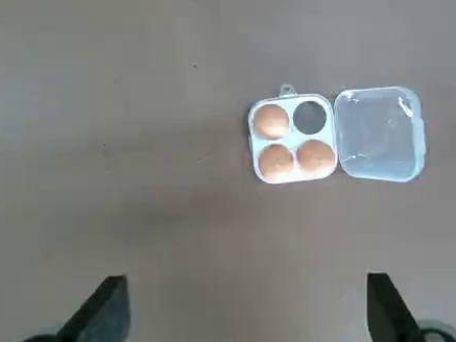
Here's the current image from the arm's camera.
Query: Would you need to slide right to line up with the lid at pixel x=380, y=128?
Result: yes
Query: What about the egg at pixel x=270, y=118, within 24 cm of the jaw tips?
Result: no
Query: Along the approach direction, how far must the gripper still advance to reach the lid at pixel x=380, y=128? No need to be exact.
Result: around 0.33 m
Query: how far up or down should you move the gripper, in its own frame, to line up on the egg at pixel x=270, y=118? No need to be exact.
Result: up by 0.04 m
